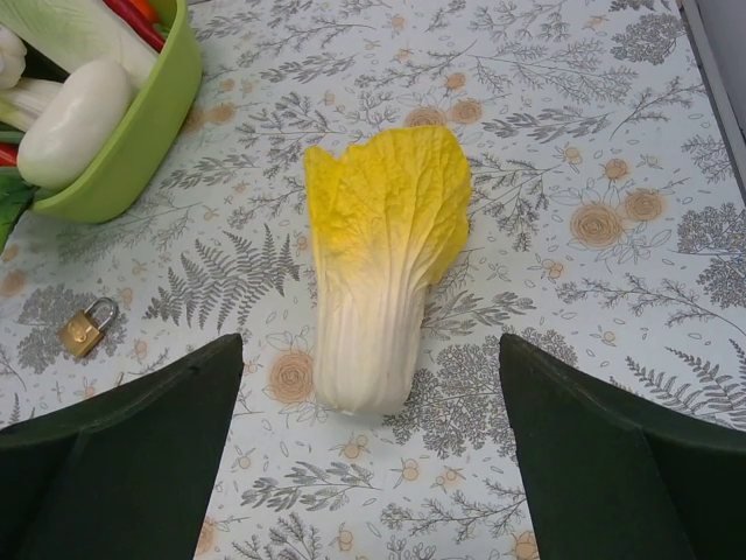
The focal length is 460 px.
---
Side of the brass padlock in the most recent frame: left.
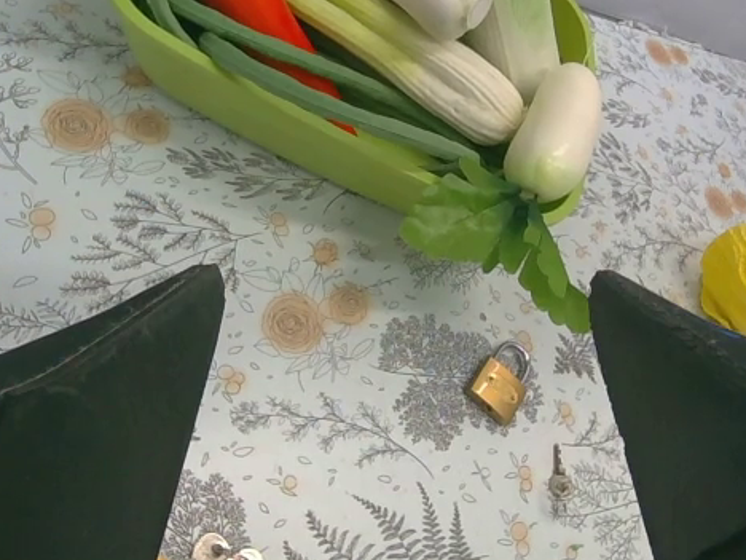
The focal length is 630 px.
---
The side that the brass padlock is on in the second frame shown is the right.
